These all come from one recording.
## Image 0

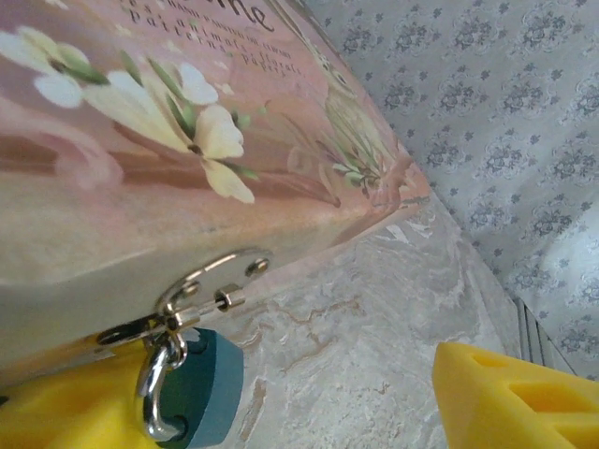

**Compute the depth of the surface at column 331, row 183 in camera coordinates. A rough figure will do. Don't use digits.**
eight centimetres

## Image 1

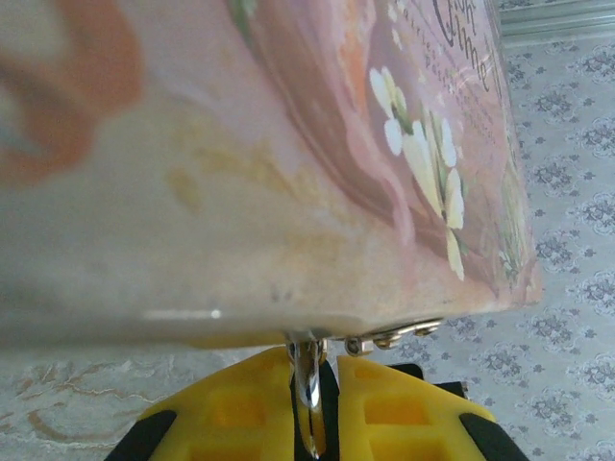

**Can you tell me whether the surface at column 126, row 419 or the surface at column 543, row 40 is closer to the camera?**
the surface at column 126, row 419

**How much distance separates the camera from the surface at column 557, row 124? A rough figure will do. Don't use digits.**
fifty-nine centimetres

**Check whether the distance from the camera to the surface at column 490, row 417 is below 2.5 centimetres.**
no

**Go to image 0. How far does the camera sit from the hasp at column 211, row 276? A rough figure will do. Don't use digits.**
six centimetres

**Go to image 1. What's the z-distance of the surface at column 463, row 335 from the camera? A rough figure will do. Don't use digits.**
fifty-nine centimetres

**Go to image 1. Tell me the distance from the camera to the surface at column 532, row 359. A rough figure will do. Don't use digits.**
fifty-five centimetres

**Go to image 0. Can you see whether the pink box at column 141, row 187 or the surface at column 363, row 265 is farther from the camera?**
the surface at column 363, row 265

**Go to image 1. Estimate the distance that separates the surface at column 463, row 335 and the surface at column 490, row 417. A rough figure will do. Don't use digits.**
fifty-eight centimetres

